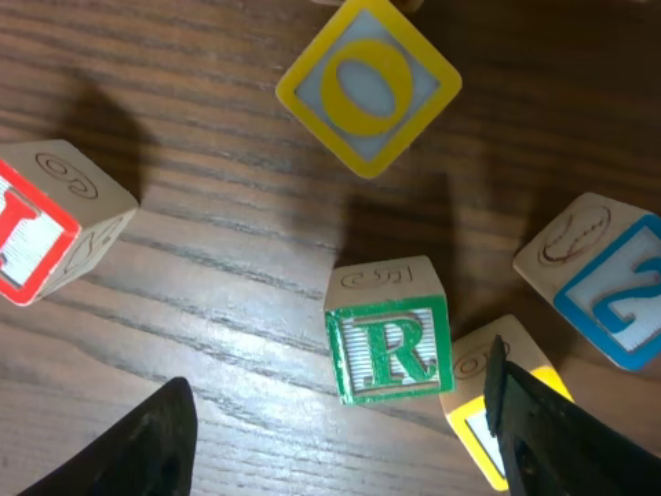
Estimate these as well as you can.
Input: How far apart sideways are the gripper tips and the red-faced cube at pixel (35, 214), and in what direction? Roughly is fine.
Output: left: 71 millimeters
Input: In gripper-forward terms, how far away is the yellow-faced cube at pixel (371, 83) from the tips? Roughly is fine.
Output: about 28 millimeters
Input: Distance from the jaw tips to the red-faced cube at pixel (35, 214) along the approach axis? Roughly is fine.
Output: about 28 millimeters
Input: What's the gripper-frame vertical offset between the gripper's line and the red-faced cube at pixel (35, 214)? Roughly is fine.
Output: up: 34 millimeters
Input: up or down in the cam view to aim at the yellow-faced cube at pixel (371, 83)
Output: up
